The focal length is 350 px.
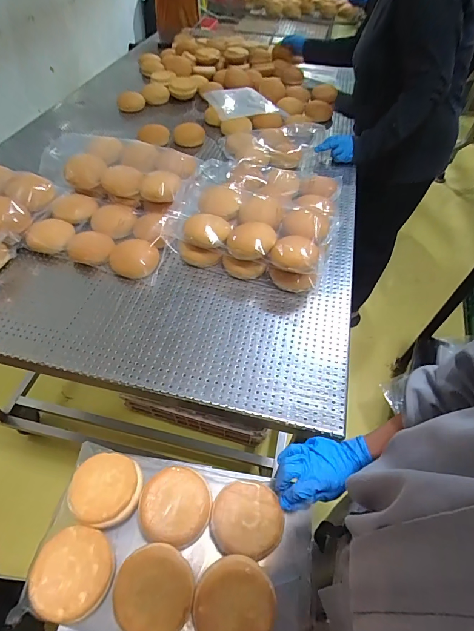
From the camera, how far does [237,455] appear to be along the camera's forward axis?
117.4cm

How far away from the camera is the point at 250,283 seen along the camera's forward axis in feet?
2.44

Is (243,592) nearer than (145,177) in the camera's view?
Yes

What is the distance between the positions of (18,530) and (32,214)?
947 millimetres

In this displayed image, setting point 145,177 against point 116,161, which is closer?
point 145,177

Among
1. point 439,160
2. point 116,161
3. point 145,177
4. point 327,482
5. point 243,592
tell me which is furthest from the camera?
point 439,160

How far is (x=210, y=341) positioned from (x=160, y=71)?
1.37 metres

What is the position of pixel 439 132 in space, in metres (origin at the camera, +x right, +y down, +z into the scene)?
(0.608, -0.552, 1.051)

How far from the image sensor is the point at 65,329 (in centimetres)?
64.7

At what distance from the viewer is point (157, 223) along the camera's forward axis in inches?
31.11

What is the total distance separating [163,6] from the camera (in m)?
1.94

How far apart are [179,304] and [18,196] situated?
0.45 meters

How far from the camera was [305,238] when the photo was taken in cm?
72.4

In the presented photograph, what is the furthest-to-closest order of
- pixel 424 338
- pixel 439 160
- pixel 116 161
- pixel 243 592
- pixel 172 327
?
pixel 424 338
pixel 439 160
pixel 116 161
pixel 172 327
pixel 243 592

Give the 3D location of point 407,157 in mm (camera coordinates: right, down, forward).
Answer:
(539, -501, 1108)

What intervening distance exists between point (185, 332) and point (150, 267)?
171mm

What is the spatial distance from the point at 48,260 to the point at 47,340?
0.740ft

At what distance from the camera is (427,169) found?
1179mm

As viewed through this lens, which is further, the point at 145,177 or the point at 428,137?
the point at 428,137

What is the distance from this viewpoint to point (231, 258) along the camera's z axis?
721mm

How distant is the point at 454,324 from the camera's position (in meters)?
1.28

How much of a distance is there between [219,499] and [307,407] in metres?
0.19

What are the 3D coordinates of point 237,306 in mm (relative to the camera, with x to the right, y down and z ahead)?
(1, -18, 704)
